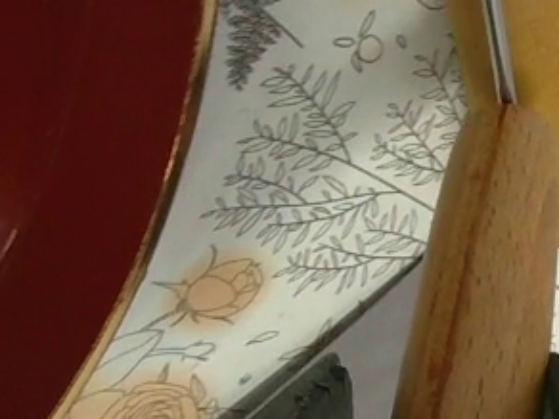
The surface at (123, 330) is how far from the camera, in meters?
Around 0.19 m.
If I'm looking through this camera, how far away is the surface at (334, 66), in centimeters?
Around 18 cm.
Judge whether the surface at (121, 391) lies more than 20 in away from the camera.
No.
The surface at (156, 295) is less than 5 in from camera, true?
No.
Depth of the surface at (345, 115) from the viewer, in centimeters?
Around 19 cm.
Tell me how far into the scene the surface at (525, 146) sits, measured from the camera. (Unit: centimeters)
Around 15 cm.
